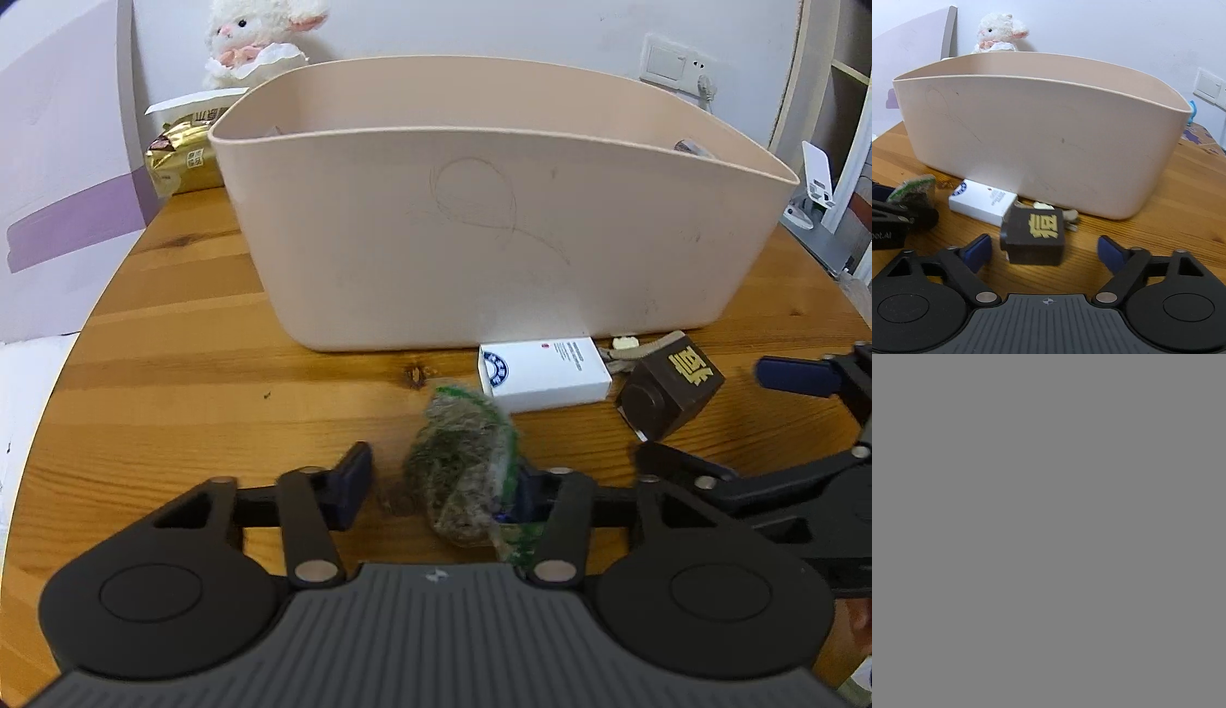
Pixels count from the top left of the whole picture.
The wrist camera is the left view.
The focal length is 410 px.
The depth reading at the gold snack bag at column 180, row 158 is 32.6cm.
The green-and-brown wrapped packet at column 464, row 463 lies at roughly 13.1cm from the camera.
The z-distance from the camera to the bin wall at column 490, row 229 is 14.2cm.
